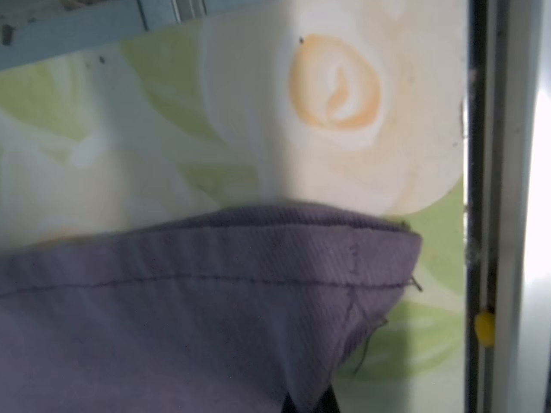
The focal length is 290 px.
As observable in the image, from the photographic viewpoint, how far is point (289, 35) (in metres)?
0.071

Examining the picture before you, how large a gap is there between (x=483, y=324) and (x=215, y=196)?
3.60 inches

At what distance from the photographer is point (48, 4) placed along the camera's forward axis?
0.097m

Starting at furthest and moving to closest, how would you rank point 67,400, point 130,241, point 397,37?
point 67,400 → point 130,241 → point 397,37

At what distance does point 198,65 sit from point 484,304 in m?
0.106

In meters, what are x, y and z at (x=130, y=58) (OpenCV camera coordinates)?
(-0.036, -0.035, 0.080)

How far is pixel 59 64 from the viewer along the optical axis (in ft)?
0.277

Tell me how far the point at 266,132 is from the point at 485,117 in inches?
2.31

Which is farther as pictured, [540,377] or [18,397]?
[18,397]

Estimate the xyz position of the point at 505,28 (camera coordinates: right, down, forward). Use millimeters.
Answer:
(55, -40, 67)

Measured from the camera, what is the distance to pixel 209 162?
3.24 inches

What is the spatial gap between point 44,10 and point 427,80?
0.368 feet

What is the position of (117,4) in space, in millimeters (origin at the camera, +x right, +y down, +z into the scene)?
(-45, -54, 92)

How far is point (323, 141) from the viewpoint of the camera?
0.245 feet

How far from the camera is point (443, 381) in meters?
0.083

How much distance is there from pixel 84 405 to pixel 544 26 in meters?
0.171

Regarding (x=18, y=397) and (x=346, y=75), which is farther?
(x=18, y=397)

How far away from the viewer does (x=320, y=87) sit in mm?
72

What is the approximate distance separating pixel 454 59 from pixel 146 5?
8.4cm

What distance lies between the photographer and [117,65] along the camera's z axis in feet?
0.266

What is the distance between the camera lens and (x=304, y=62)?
0.234 ft

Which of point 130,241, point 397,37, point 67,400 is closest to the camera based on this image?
point 397,37

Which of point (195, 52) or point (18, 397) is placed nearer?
point (195, 52)
